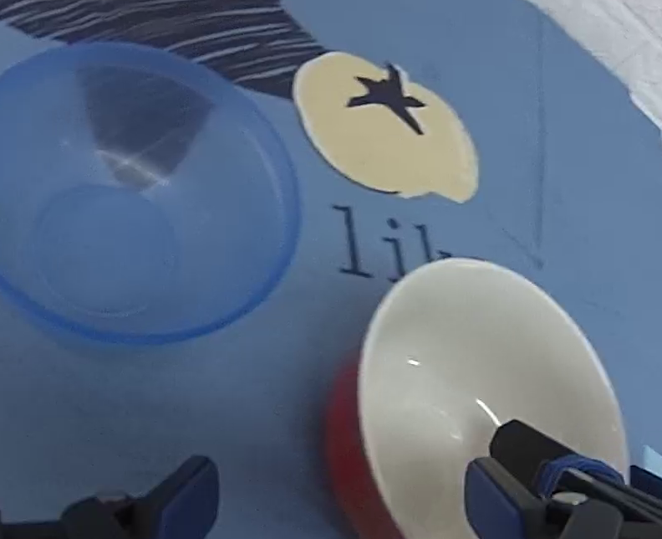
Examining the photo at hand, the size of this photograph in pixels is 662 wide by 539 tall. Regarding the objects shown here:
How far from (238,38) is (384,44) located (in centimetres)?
9.5

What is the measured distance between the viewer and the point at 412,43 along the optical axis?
35.5cm

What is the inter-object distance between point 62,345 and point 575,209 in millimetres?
297

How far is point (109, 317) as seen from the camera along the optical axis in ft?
0.61

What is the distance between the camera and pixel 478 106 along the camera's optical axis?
0.36 meters

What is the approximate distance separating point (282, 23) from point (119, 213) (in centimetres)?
15.1

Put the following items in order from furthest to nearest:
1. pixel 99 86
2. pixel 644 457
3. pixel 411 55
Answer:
1. pixel 411 55
2. pixel 644 457
3. pixel 99 86

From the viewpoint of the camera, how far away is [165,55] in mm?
190

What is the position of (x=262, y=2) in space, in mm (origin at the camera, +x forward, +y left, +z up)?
(305, 37, 140)

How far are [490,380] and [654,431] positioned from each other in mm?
149

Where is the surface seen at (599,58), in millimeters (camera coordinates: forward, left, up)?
(522, -247, 201)

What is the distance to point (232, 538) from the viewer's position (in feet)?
0.56

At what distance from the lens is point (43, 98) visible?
0.560 ft

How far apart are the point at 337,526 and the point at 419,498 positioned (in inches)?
1.23

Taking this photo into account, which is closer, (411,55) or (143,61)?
(143,61)

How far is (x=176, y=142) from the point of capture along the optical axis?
206 millimetres

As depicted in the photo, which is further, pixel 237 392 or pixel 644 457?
pixel 644 457

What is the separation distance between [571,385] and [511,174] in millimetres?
162

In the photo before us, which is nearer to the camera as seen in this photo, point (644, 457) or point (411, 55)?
point (644, 457)

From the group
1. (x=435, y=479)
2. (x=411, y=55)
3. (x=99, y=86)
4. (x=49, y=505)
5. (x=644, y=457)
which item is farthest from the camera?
(x=411, y=55)

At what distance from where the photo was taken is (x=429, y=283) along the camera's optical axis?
7.33 inches

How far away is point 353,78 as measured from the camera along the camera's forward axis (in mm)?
308

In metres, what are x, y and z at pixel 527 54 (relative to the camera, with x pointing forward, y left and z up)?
(0.433, -0.145, 0.163)
